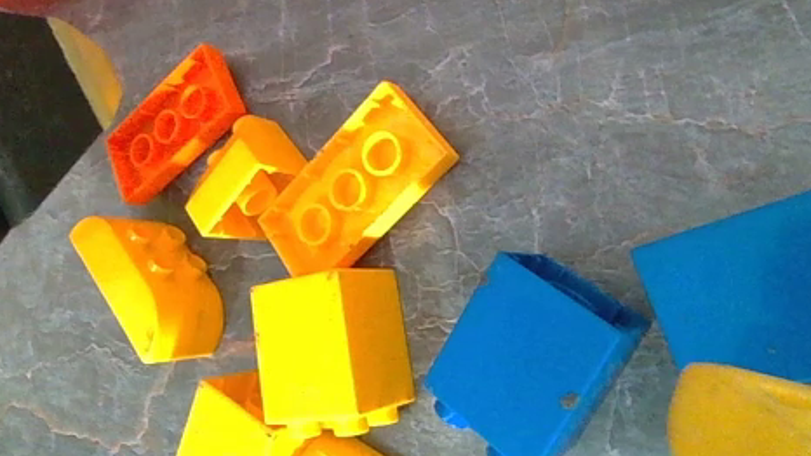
Q: Before grasping the yellowish lego near [159, 293], does the gripper need to go left? Write 1 for yes and 0 for no.
A: 1
Q: teleop check: sideways distance from claw to the blue brick near [535, 354]? I need it in inches. Roughly is fine. Use signs: + is right.
A: 2
Q: Could you estimate how far the yellow cube near [329, 329] is from the fingertips of the gripper? I need it in inches. Roughly is fine.
A: 4
